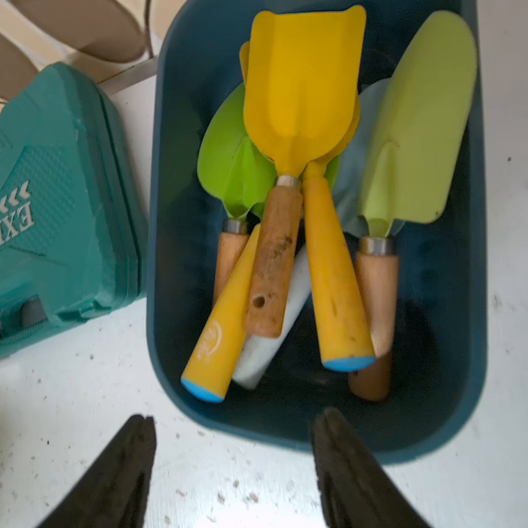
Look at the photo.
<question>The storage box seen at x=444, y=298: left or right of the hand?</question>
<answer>right</answer>
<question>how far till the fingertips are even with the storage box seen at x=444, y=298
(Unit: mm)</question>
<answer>about 67 millimetres</answer>
